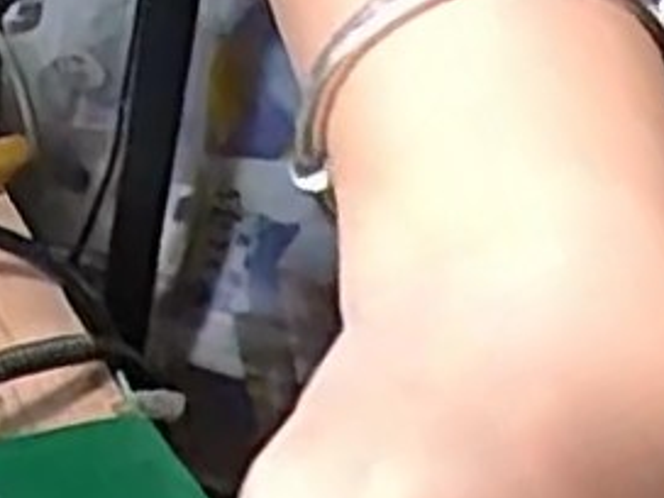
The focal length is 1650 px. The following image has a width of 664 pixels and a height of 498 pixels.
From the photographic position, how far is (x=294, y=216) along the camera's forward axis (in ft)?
4.740

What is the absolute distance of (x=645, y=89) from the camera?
0.763 ft

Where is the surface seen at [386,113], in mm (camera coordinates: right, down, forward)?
(8, -19, 236)

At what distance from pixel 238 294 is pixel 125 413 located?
116.8cm

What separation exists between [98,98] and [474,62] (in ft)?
4.222

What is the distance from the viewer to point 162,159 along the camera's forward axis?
145.1 cm

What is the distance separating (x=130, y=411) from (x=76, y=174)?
4.082ft

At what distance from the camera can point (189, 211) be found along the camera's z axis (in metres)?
1.500

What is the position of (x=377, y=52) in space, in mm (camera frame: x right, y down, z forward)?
(6, -28, 236)

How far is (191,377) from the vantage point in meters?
1.483

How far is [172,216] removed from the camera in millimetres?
1498

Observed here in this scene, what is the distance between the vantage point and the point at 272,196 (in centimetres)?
145.8

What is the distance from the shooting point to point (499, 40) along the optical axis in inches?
9.28

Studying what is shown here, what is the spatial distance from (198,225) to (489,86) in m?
1.287

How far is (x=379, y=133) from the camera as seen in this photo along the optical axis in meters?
0.236

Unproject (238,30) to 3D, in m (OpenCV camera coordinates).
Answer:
(-0.082, -0.190, 1.434)
